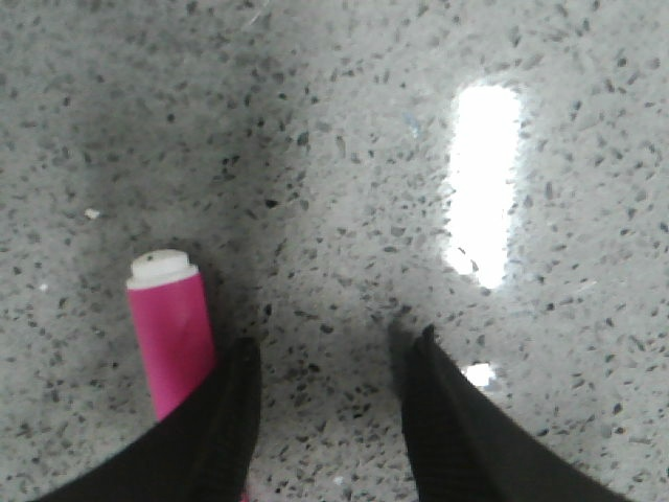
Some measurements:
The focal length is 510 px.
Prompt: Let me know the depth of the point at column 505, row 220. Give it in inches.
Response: About 4.6in.

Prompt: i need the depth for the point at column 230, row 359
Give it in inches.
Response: About 3.9in.

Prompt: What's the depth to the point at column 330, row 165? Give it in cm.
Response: About 11.7cm.

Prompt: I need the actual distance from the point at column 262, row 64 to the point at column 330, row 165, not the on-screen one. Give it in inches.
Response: About 1.0in.

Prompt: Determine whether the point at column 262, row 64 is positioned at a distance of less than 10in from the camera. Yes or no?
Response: Yes.

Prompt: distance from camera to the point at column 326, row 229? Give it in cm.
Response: About 11.9cm.

